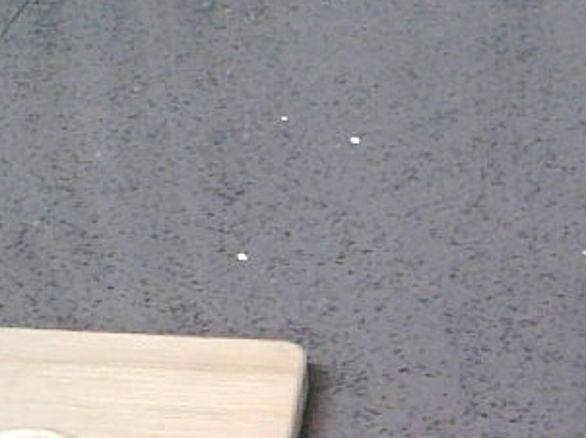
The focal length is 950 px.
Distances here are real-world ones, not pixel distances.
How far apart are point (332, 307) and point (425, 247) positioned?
0.056 meters

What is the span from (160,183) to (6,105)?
0.369 feet

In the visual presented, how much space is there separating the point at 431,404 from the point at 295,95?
0.743 feet

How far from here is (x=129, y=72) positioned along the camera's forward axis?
0.554 m

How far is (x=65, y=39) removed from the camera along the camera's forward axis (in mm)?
587

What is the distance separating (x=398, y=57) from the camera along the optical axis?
55.4 cm

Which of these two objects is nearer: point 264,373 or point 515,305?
point 264,373

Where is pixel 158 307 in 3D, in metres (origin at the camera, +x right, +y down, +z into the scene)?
(-0.056, 0.037, 0.407)

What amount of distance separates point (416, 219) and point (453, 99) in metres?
0.106

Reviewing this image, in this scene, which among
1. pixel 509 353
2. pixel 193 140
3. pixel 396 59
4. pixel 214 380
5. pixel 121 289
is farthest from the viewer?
pixel 396 59

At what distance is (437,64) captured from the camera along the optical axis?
0.545 metres

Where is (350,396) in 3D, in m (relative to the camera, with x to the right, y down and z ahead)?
(0.022, 0.068, 0.361)

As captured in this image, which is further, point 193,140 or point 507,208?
point 193,140

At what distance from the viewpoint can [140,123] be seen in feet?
1.693

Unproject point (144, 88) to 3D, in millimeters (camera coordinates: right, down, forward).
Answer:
(-79, -71, 541)

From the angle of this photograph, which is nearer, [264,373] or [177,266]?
[264,373]

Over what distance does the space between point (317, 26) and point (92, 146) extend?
16.4 centimetres

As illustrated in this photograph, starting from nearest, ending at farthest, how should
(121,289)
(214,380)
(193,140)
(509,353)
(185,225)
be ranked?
(214,380)
(509,353)
(121,289)
(185,225)
(193,140)

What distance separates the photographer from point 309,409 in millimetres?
358

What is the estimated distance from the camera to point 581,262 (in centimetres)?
41.0

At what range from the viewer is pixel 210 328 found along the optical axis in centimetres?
39.6

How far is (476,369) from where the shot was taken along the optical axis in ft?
1.202

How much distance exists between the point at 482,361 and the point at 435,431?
40 mm
